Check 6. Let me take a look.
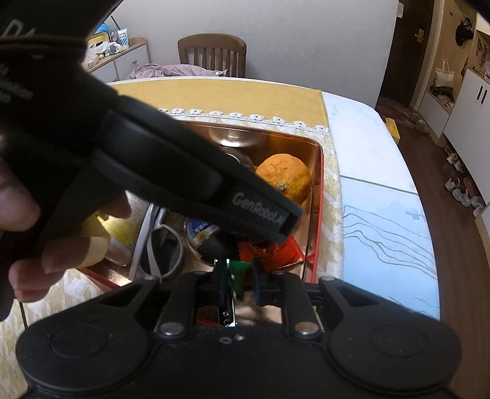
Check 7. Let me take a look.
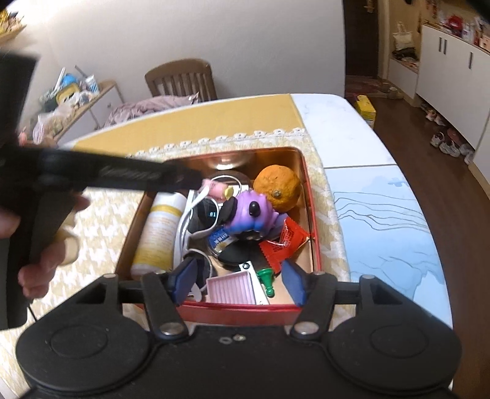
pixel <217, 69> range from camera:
103.3cm.
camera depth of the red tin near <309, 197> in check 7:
20.4cm.
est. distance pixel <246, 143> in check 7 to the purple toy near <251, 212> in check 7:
21.7cm.
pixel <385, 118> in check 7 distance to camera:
163.2cm.
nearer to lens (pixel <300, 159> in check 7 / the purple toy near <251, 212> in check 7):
The purple toy near <251, 212> in check 7.
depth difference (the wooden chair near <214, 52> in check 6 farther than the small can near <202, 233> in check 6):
75.3cm.
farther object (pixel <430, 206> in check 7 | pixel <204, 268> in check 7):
Pixel <430, 206> in check 7.
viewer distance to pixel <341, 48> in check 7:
89.3cm.
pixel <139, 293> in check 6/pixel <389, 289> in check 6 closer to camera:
Pixel <139, 293> in check 6.
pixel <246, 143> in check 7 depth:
38.1cm.
